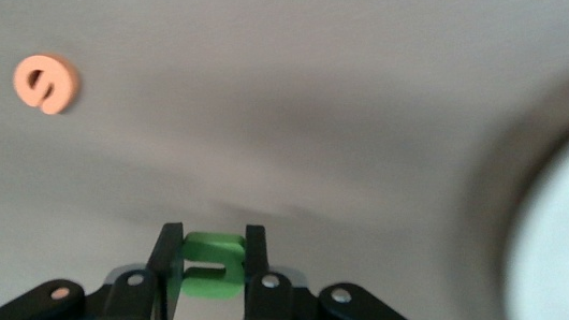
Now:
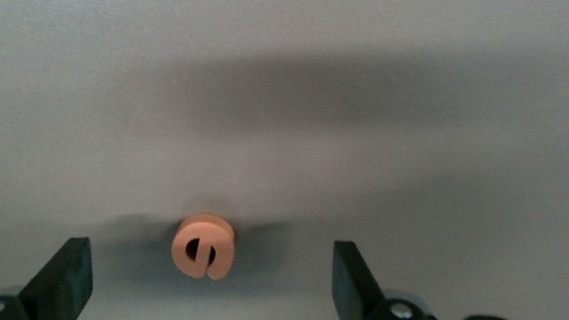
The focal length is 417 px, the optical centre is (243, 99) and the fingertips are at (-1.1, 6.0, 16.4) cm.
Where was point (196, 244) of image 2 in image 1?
[38, 75]
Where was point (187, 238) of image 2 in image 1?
[33, 66]
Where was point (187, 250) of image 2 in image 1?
[29, 76]
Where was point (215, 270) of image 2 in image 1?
[47, 104]
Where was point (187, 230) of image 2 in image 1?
[37, 59]
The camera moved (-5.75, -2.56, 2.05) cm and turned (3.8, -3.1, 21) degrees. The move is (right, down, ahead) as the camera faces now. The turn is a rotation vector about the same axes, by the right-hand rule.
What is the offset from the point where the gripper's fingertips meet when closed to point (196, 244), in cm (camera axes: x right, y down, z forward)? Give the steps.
In image 1: (38, 75)
Lens distortion: small
Corrected for the turn = (38, 75) rotated by (-3.8, 3.1, -21) degrees = (74, 172)
Shift in x = 74 - 196 = -122 px
Pixels from centre = 74 - 243 = -169 px
Depth = (focal length · move right - pixels from centre · move ahead) / shift = (417 · (-5.75) - (-169) · 2.05) / (-122) = (-2397.75 - (-346.45)) / (-122) = -2051.3 / (-122) = 16.8 cm
Right of the camera = (x - centre x) · depth / focal length = (196 - 243) · 16.8 / 417 = -1.9 cm
Down from the camera = (y - centre y) · depth / focal length = (244 - 99) · 16.8 / 417 = 5.8 cm
Offset = (right, down, depth) - fingertips = (-1.9, 5.8, 16.8) - (-1.1, 6.0, 16.4) = (-0.8, -0.2, 0.4) cm
If I closed now, would that point be between the fingertips? yes
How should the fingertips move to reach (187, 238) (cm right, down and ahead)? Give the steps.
In image 1: (33, 66)
Lens distortion: small
Corrected for the turn = (33, 66) rotated by (-3.8, 3.1, -21) degrees = (67, 165)
Shift in x = 67 - 187 = -120 px
Pixels from centre = 67 - 243 = -176 px
Depth = (focal length · move right - pixels from centre · move ahead) / shift = (417 · (-5.75) - (-176) · 2.05) / (-120) = (-2397.75 - (-360.8)) / (-120) = -2036.95 / (-120) = 17.0 cm
Right of the camera = (x - centre x) · depth / focal length = (187 - 243) · 17.0 / 417 = -2.3 cm
Down from the camera = (y - centre y) · depth / focal length = (238 - 99) · 17.0 / 417 = 5.7 cm
Offset = (right, down, depth) - fingertips = (-2.3, 5.7, 17.0) - (-1.1, 6.0, 16.4) = (-1.2, -0.3, 0.6) cm
If I closed now, would that point be between the fingertips? maybe
